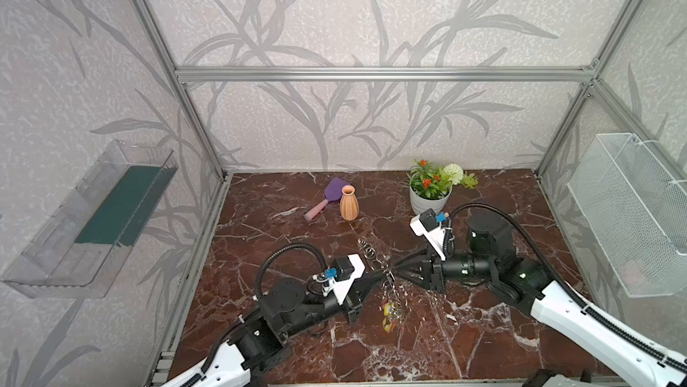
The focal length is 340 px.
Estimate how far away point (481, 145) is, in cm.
119.4
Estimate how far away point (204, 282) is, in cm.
95.9
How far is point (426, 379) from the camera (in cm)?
80.3
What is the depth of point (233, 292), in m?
0.941
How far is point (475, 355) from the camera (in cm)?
83.2
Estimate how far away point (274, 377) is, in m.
0.799
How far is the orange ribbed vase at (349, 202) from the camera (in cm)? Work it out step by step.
Actual size: about 12.6 cm
Edges: (349, 182), (349, 221)
Size in pixels = 221 - 182 = 39 px
Depth = focal length * actual size / size in pixels = 340 * 12.6 / 39 = 109.8 cm
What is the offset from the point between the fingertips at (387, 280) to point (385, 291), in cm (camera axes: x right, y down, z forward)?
-0.3, 2.3, 1.5
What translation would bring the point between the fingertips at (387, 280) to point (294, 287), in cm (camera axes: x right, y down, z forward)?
-15.3, -1.6, -11.4
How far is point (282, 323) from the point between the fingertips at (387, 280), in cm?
21.0
